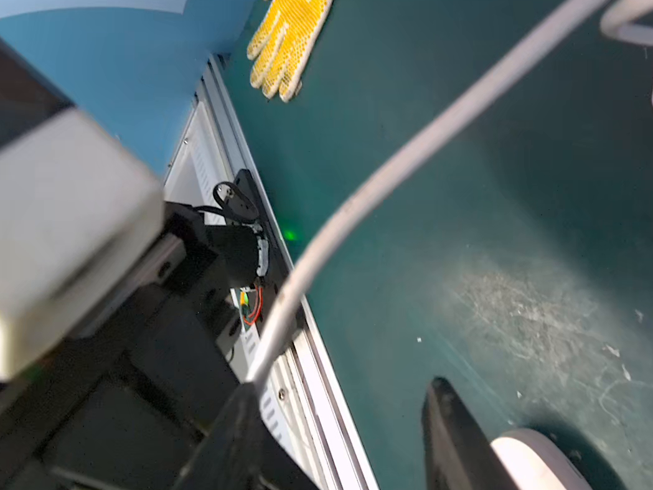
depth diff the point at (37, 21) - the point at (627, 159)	11 in
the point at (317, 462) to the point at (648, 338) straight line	11 in
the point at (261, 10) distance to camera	19 in
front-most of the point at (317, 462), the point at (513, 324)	The point at (513, 324)
